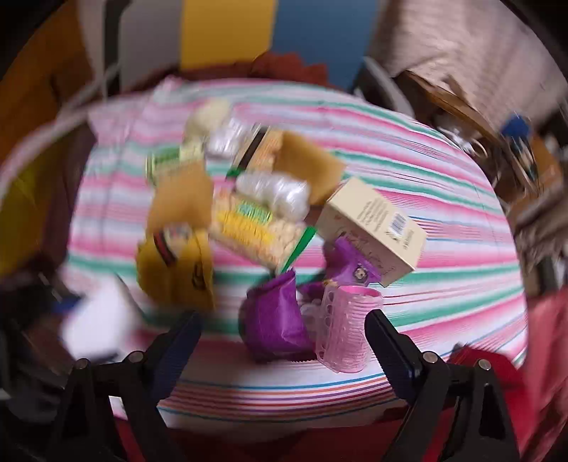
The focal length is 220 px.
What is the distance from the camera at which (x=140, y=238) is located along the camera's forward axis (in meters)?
0.194

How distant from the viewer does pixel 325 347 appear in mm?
144

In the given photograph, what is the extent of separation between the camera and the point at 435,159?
324 millimetres

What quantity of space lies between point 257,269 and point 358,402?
0.157 meters

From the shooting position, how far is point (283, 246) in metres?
0.192

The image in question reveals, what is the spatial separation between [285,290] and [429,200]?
0.274m

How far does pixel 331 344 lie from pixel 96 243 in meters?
0.257

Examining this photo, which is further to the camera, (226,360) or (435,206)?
(435,206)

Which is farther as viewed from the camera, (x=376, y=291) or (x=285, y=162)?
(x=285, y=162)

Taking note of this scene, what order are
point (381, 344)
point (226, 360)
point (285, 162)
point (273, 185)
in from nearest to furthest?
1. point (381, 344)
2. point (226, 360)
3. point (273, 185)
4. point (285, 162)

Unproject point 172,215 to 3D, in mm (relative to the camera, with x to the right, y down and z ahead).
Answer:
(-96, -29, 170)

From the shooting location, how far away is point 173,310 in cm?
17.1

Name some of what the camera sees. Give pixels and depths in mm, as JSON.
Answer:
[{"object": "crinkled purple foil packet", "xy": [275, 316], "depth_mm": 142}, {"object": "cream cardboard box", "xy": [373, 227], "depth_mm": 175}, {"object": "pink ribbed plastic roller", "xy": [346, 327], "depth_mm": 139}]

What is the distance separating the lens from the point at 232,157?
24.5 cm

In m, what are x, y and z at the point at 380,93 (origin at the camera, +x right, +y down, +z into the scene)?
(0.303, -0.483, 0.503)

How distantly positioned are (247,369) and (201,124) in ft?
0.879

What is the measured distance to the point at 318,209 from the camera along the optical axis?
9.02 inches

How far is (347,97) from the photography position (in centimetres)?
33.2
